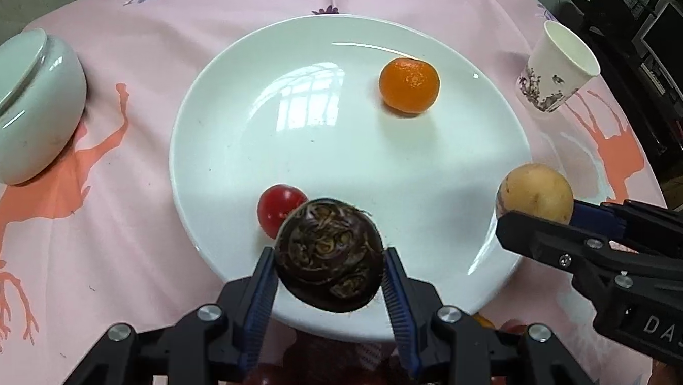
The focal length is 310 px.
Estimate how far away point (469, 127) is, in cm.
24.0
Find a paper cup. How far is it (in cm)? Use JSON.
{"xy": [563, 64], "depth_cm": 20.6}
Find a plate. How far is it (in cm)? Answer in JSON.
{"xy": [287, 105], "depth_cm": 23.1}
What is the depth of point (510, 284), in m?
0.185
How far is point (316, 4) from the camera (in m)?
0.295
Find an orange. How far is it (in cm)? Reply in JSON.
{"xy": [408, 82], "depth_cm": 21.0}
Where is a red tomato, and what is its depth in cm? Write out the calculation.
Position in the image: (278, 199)
Endpoints: (260, 225), (292, 187)
Size in the image = sqrt((292 - 260)^2 + (225 - 187)^2) = 50 px
Actual size ≈ 2.8 cm
Depth = focal length * actual size / size in the image = 310 * 2.8 / 50 = 17.4 cm
